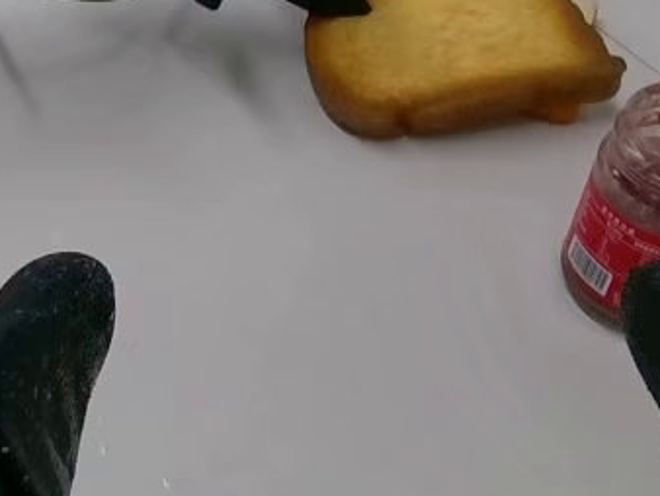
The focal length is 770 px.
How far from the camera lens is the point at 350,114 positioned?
37.5 centimetres

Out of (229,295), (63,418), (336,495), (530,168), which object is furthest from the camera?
(530,168)

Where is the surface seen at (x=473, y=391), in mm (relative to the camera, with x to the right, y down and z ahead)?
(51, 51, 281)

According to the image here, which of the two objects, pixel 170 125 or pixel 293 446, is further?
pixel 170 125

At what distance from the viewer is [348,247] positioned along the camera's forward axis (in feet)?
1.07

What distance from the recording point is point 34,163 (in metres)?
0.36

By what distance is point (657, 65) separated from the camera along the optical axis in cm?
42.5

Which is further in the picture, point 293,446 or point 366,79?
point 366,79

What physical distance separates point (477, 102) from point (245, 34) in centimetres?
14.1

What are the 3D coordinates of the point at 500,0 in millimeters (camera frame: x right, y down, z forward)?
(90, -130, 406)

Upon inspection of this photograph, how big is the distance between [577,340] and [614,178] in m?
0.07

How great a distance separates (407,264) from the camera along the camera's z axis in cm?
32.1

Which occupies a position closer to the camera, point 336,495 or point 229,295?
point 336,495

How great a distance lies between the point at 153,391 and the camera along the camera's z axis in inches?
10.90

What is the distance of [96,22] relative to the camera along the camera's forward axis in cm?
43.6

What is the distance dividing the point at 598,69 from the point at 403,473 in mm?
228

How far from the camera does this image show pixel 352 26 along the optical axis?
40.0 cm

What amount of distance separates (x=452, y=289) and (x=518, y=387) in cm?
4.9

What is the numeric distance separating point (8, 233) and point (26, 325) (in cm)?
27.3

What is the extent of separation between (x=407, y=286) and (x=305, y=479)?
91 millimetres

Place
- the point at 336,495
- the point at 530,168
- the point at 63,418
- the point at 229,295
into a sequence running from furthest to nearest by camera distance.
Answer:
the point at 530,168
the point at 229,295
the point at 336,495
the point at 63,418

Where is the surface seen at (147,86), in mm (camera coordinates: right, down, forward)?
(-96, -84, 398)

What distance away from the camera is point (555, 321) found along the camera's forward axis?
0.30m
